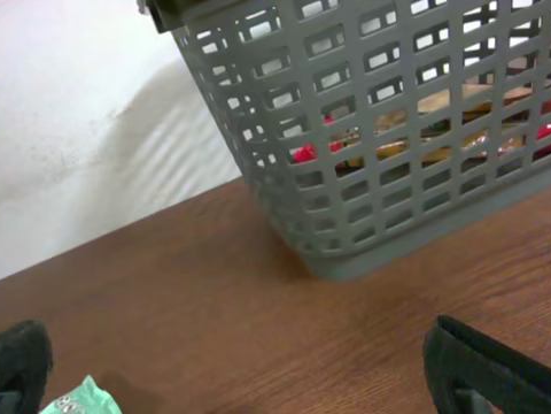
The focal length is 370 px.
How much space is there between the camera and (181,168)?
1.942 feet

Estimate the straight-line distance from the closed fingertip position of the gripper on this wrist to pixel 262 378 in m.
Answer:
0.219

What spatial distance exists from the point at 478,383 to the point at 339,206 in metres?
0.214

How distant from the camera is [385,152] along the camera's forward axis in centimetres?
28.3

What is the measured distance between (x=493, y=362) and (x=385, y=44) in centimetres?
20.6

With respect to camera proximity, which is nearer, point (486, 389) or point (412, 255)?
point (486, 389)

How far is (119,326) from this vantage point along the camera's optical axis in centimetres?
39.4

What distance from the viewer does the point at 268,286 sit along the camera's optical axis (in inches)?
14.89

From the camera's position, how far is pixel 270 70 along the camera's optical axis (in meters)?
0.232

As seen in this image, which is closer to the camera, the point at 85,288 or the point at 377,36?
the point at 377,36

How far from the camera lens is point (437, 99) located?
0.908 ft

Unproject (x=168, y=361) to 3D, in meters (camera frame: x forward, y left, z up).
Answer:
(0.331, 0.098, -0.141)

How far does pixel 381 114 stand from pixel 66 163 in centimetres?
47.9

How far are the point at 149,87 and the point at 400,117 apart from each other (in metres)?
0.392

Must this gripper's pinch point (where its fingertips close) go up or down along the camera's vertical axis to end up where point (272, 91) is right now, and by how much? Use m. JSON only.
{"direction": "up", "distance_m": 0.108}

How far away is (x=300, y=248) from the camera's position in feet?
1.101

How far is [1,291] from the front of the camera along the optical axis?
54.3 centimetres

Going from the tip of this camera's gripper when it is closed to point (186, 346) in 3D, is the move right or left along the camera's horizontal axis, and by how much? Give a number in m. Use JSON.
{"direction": "left", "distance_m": 0.074}

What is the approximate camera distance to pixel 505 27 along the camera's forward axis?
259 millimetres

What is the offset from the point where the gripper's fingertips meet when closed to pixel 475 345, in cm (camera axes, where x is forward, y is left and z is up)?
(-1.4, -5.0, 0.5)

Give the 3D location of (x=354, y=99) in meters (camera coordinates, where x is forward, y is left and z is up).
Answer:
(0.245, -0.050, 0.069)

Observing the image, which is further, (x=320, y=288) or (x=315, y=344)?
(x=320, y=288)

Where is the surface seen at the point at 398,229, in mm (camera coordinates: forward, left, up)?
(326, -104, -19)

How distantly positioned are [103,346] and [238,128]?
27.4cm

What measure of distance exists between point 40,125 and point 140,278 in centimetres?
27.1

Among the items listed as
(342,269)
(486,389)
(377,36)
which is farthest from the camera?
(342,269)

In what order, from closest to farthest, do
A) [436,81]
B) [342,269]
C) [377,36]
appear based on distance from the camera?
[377,36]
[436,81]
[342,269]
